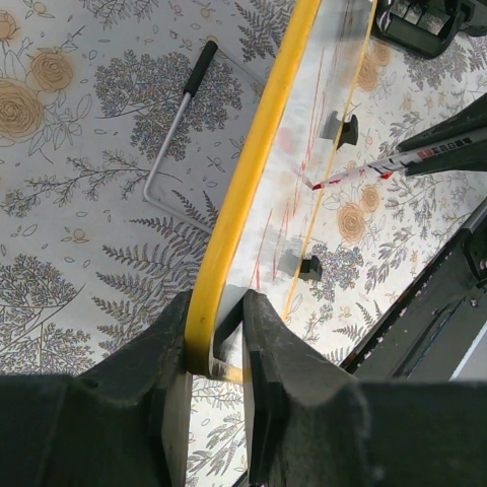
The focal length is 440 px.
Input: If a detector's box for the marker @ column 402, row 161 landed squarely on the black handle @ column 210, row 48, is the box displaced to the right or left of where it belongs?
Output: left
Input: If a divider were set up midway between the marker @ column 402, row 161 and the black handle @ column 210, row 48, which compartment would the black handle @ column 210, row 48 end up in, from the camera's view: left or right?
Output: left
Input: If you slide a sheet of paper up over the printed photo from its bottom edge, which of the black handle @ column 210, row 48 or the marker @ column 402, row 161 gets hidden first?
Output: the marker
